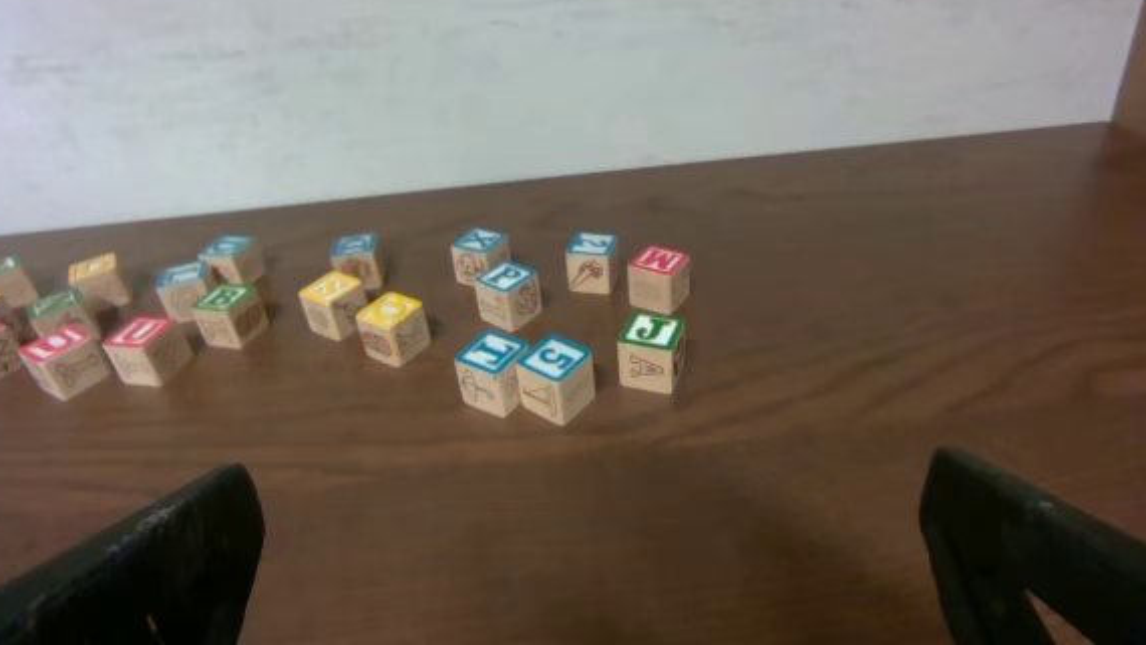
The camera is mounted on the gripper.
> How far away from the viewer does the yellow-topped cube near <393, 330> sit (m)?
approx. 0.378 metres
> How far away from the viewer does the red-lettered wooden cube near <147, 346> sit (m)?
approx. 0.381 metres
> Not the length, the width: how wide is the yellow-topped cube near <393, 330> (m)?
approx. 0.039 metres
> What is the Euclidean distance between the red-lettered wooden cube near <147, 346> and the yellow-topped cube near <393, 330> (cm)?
approx. 14.6 centimetres
